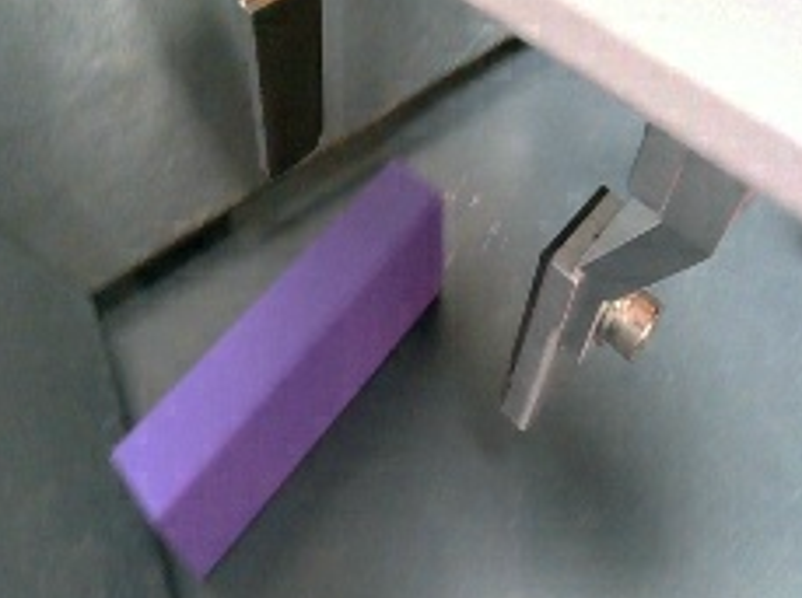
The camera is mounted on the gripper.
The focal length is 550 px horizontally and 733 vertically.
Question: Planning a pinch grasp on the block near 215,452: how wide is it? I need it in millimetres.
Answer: 36 millimetres, roughly.

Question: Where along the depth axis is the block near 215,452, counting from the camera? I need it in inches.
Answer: I'd say 5.0 inches.

